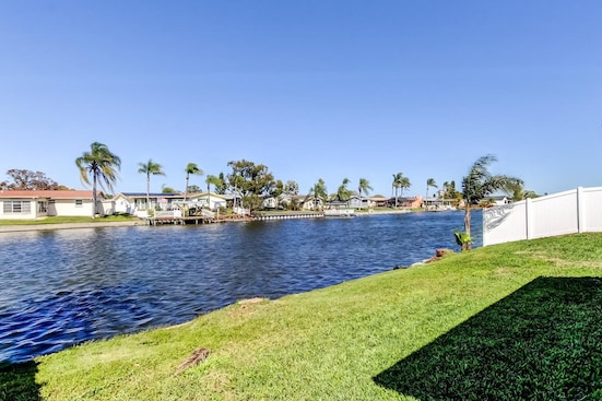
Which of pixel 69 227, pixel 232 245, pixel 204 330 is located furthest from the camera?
pixel 69 227

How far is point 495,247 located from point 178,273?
1460 cm

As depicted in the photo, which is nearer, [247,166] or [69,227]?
[69,227]

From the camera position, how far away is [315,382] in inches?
169

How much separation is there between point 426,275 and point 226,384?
6.83 m

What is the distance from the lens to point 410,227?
48751 millimetres

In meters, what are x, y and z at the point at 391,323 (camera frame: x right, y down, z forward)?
(1.56, 2.11, 6.03)

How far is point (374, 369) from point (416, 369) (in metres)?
0.52

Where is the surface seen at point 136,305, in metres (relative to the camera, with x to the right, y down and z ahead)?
(-5.72, 3.64, 12.56)

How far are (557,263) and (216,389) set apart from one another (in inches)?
325

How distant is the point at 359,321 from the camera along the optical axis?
6.43 m

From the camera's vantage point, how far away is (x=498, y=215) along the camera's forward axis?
1429cm

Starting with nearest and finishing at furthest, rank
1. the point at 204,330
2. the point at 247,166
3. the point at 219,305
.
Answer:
the point at 204,330 < the point at 219,305 < the point at 247,166

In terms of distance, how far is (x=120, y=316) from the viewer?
37.1 ft

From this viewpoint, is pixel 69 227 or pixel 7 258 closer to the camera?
pixel 7 258

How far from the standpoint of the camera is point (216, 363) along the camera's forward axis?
209 inches

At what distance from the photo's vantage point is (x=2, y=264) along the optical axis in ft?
68.6

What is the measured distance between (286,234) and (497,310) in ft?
118

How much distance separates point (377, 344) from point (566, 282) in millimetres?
4359

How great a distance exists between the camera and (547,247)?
10.2m

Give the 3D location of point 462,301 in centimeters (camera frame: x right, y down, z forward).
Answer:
(310, 192, 666)

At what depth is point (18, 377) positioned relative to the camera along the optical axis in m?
5.61
